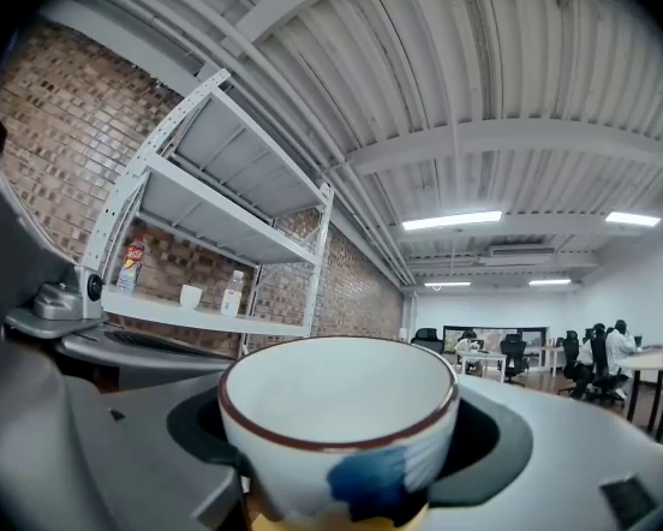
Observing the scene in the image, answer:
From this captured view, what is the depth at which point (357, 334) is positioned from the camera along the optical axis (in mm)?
2623

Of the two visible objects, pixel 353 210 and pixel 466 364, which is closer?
pixel 353 210

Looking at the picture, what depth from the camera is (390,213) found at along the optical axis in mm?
2666

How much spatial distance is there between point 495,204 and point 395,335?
12.436 feet

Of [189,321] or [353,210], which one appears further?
[353,210]

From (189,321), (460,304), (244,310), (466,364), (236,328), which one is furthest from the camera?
(460,304)

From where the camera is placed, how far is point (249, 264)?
1239 millimetres

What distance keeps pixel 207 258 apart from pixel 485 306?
529.7 centimetres

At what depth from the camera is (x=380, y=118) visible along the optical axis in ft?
4.520

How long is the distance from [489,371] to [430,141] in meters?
4.429

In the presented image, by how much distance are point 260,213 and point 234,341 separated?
0.957 meters

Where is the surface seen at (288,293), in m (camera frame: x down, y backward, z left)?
(0.250, -1.591, 0.383)

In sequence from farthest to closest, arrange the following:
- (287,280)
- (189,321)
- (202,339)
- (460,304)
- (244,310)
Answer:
1. (460,304)
2. (287,280)
3. (244,310)
4. (202,339)
5. (189,321)

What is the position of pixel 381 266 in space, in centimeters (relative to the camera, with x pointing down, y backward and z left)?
(0.6, -356.2, -100.1)

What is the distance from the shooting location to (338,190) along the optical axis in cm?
191.3

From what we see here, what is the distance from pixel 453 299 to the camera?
4021 mm

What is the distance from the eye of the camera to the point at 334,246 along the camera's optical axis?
222.5 centimetres

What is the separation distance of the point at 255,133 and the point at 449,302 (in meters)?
4.997

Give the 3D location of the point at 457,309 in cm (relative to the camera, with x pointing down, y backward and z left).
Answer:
(107.6, -390.7, -317.0)

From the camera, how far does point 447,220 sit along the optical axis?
1718 millimetres

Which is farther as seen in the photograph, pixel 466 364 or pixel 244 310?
pixel 466 364

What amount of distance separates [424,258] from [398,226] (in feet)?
4.800

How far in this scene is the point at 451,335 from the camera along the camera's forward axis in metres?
4.022
